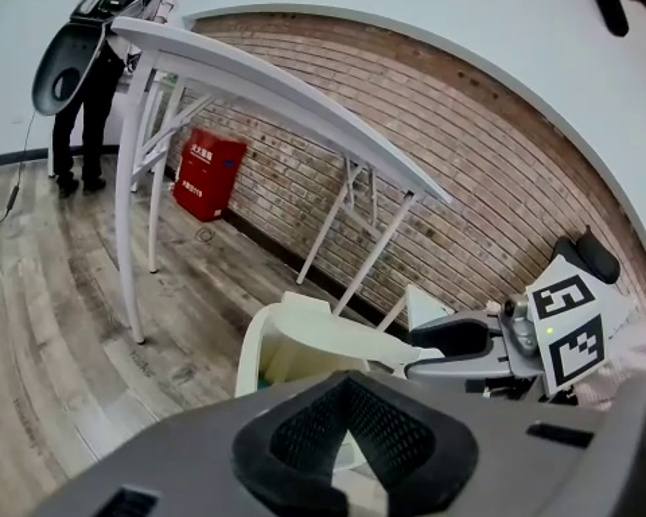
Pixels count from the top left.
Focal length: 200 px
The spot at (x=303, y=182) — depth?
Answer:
1094 millimeters
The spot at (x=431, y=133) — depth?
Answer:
787 millimeters
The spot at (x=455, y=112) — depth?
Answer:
714 millimeters
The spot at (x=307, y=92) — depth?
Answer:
245 millimeters
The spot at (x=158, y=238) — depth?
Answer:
905 millimeters
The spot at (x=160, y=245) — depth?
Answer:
878 millimeters
